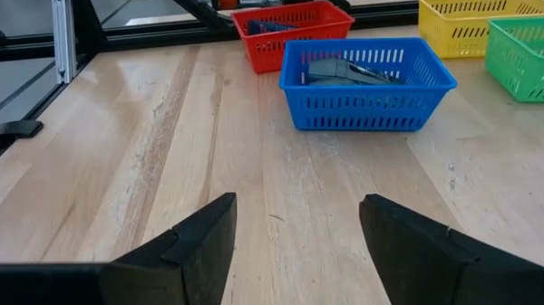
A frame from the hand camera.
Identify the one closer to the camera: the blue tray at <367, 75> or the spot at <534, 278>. The spot at <534, 278>
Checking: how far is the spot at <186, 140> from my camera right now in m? 0.308 meters
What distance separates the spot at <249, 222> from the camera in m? 0.226 meters
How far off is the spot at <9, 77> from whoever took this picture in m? 0.464 meters
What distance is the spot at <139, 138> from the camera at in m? 0.316 meters
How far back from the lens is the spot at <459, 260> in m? 0.060 meters
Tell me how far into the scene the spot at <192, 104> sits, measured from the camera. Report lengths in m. 0.361 meters
